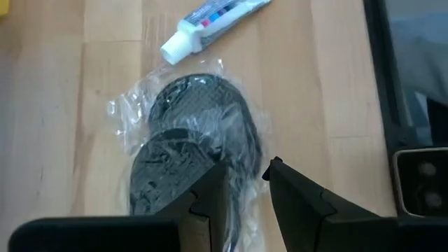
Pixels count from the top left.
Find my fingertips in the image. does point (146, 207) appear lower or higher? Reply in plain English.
Point (146, 207) is lower in the image.
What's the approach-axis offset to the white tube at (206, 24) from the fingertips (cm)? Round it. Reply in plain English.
Only counting the approach direction, the white tube at (206, 24) is forward of the fingertip plane by 8 centimeters.
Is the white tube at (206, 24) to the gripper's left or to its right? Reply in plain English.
To reach the white tube at (206, 24), the hand has to go left.
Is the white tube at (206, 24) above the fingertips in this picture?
Yes.
